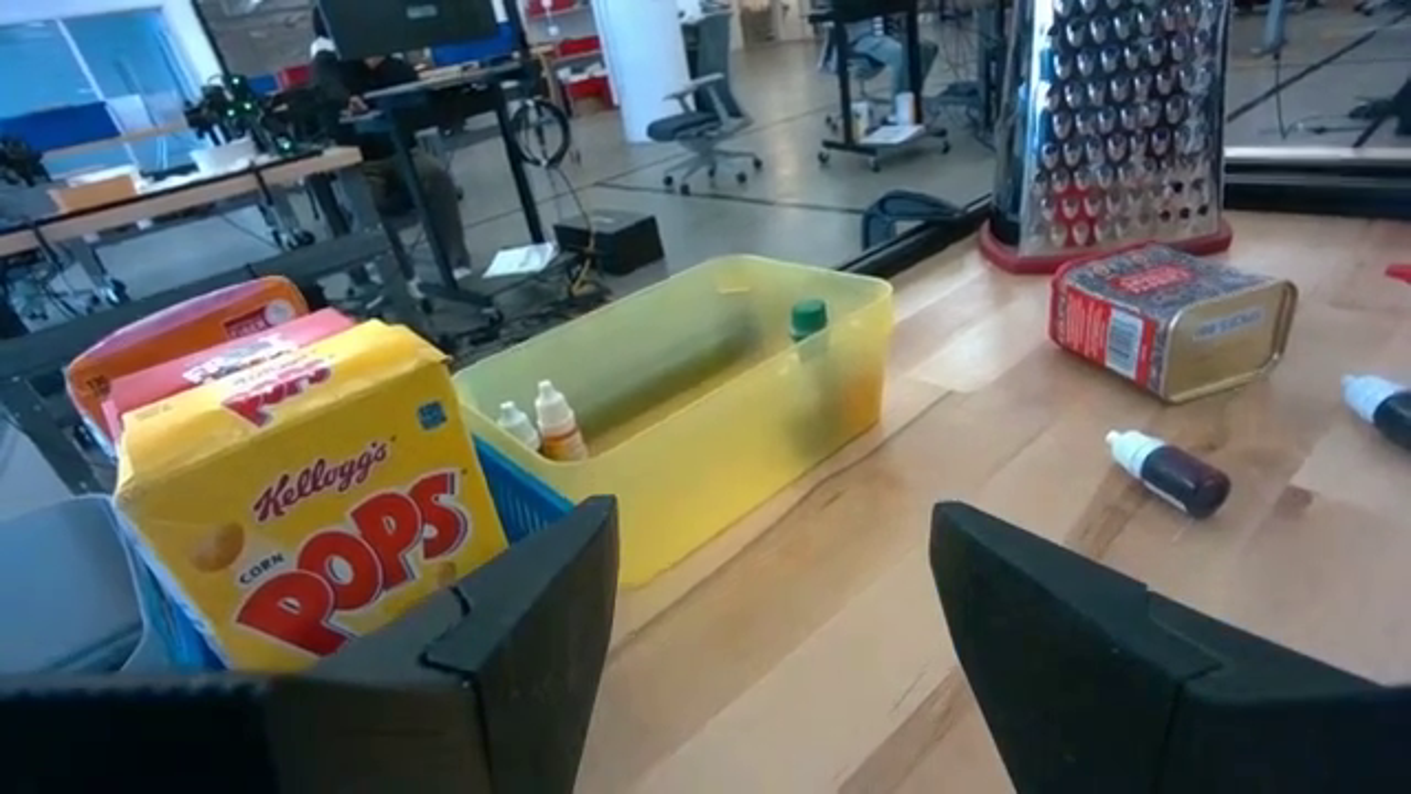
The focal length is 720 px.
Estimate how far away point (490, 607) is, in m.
0.071
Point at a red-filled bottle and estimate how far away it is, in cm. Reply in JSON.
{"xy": [1173, 473], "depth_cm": 26.3}
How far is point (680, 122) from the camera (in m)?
4.239
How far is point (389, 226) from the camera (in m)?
2.885
